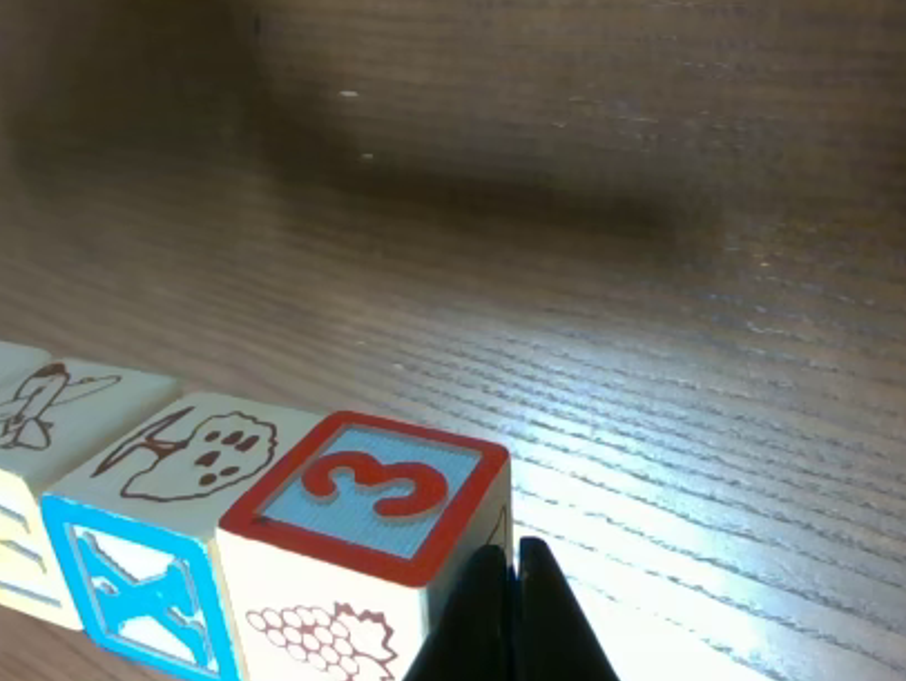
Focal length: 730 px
> left/right distance from the fingertips to the pale wooden cube at <355, 530>
Use cm.
1.7 centimetres left
> The whitish block at <132, 510>: how far in front of the fingers, along the direction the hand points? Use cm.
0.9 centimetres
> Which way, and how far, should the hand shift sideways to be centered on the whitish block at <132, 510>? Use cm.
5.0 centimetres left
> Range to the pale wooden cube at <355, 530>? Use cm.
9.2 centimetres
